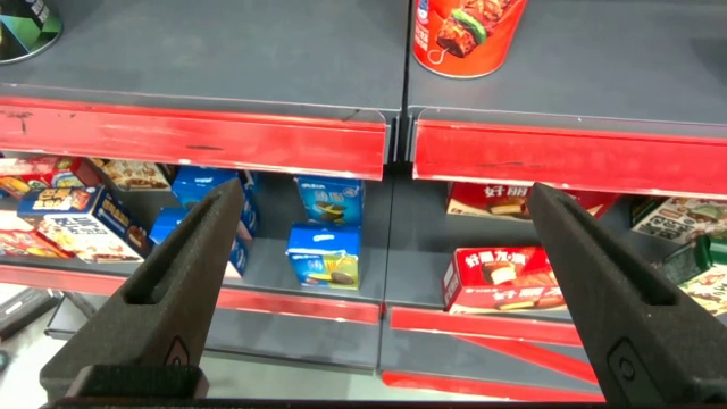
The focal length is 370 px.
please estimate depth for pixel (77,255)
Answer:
0.625 m.
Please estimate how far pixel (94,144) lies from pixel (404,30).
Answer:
0.254 m.
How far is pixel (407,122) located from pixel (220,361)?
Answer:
1.070 m.
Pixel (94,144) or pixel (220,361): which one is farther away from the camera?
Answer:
Pixel (220,361).
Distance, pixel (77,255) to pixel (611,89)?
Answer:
0.772 m.
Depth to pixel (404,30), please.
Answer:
0.299 m.
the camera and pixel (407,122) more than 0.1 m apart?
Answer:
Yes.
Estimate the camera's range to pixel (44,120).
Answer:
0.264 m.
